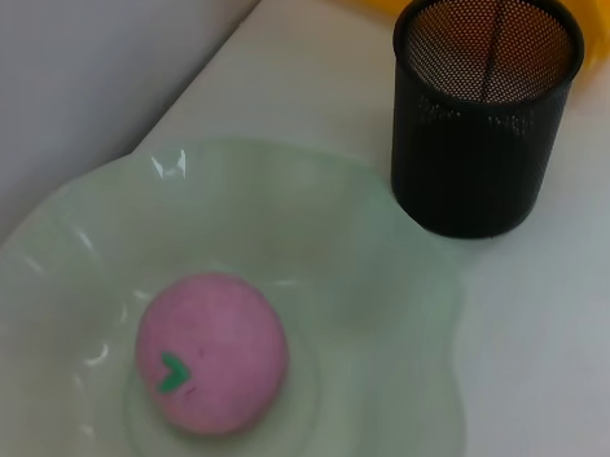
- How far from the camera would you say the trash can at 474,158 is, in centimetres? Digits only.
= 36.0
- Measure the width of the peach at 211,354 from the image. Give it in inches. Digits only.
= 2.4
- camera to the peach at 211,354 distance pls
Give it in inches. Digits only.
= 12.7
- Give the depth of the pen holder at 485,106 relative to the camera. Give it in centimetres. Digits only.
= 32.9
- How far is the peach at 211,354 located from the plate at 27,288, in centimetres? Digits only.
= 9.7
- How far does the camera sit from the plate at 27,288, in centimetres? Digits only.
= 35.8
